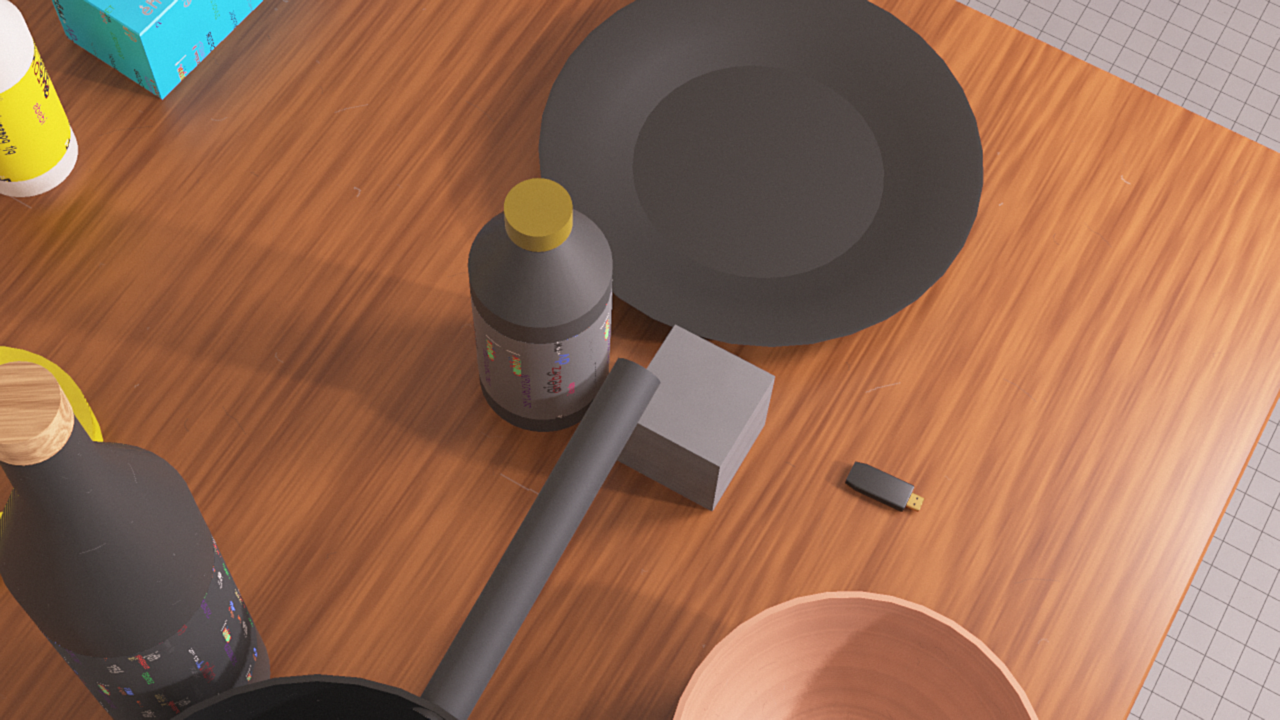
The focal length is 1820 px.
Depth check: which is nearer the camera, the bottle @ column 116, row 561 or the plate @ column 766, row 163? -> The bottle.
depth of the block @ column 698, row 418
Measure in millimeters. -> Around 869 mm.
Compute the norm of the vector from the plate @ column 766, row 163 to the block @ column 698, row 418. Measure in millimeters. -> Around 192 mm.
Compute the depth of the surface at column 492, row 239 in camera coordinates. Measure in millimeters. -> Around 822 mm.
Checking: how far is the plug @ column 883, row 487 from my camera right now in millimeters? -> Around 910 mm.
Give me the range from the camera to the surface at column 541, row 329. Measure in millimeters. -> Around 825 mm.
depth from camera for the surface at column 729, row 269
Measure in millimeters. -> Around 966 mm.
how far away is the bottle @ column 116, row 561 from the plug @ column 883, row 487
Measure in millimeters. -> Around 399 mm.
